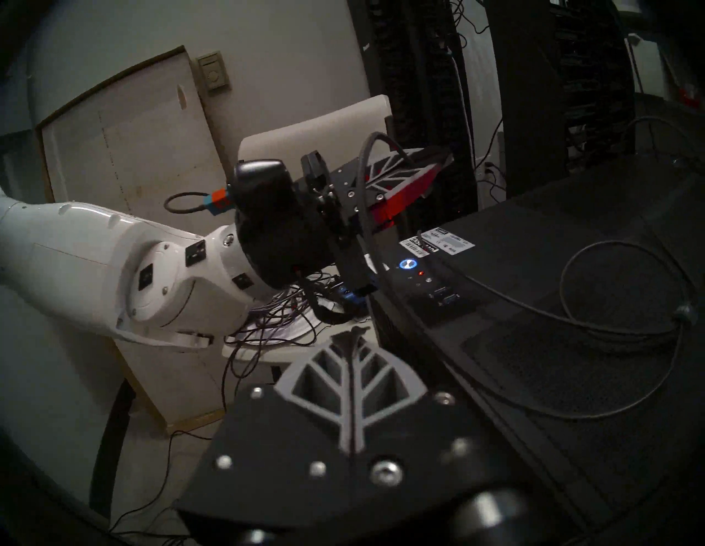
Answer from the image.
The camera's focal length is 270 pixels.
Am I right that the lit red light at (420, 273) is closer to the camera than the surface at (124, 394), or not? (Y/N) Y
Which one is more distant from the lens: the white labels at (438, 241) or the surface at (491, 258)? The white labels at (438, 241), I'd say.
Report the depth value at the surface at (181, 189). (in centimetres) Roughly 80.1 centimetres.
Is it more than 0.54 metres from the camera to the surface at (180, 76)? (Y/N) Y
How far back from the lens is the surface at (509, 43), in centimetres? The camera is 37.9 centimetres from the surface at (509, 43).
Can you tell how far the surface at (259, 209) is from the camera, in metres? Depth: 0.176 metres.
